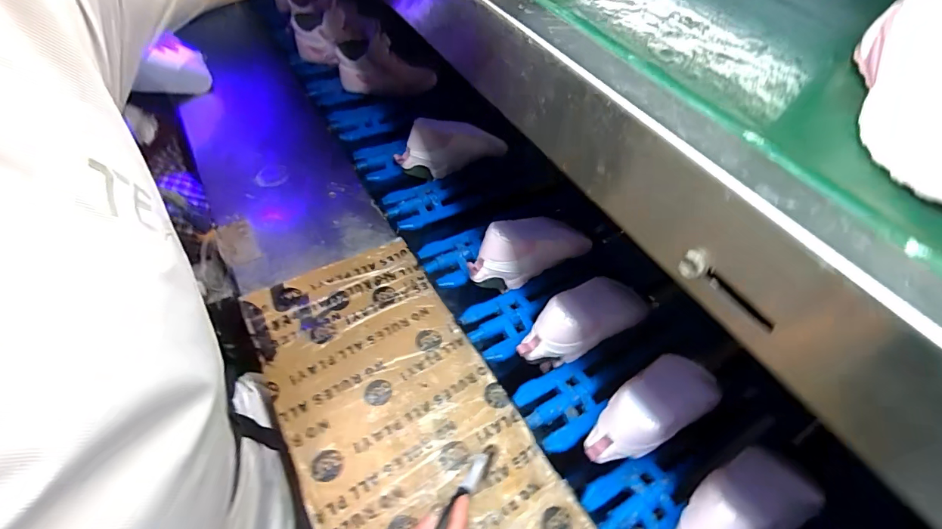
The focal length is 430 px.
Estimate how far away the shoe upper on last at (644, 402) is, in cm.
52.3
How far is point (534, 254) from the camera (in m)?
0.639
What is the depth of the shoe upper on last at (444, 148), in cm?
80.8
